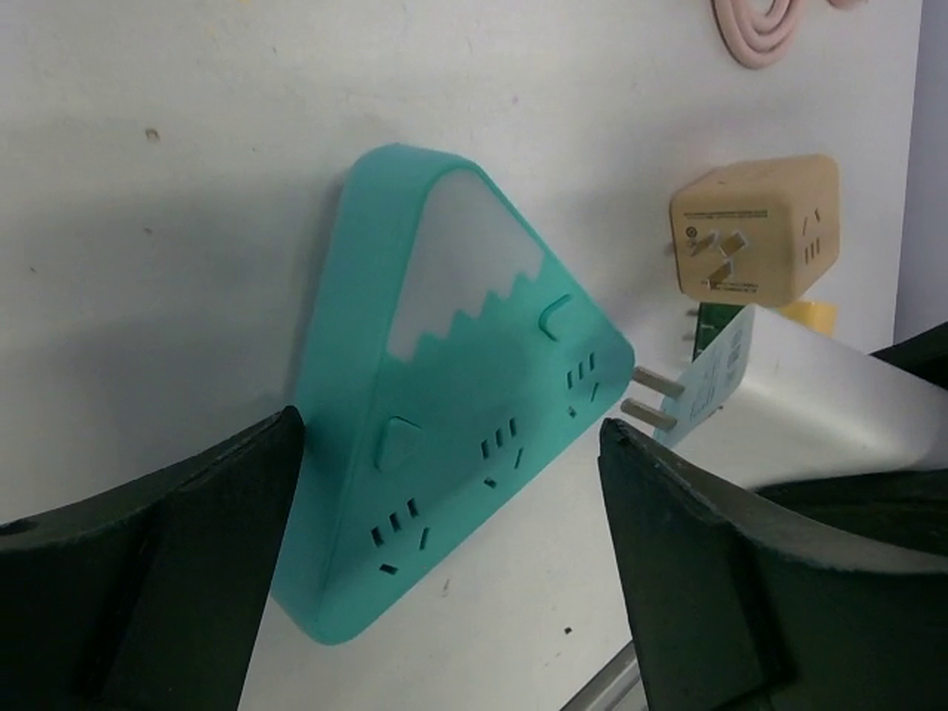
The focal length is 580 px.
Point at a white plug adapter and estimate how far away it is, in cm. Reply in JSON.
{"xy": [778, 403], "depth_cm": 13.5}
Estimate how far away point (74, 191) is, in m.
0.130
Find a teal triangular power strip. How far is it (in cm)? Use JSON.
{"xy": [462, 359], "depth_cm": 15.3}
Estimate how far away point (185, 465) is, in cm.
10.4
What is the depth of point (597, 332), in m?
0.197
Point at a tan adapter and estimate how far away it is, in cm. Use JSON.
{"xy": [756, 225], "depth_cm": 25.2}
